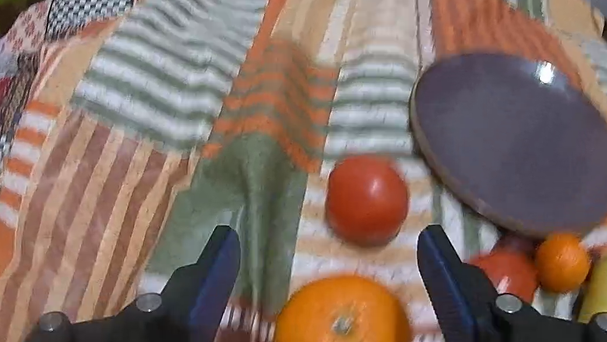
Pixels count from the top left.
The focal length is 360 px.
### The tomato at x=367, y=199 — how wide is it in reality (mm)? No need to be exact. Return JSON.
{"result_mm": 47}

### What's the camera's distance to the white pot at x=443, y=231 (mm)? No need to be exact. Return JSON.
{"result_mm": null}

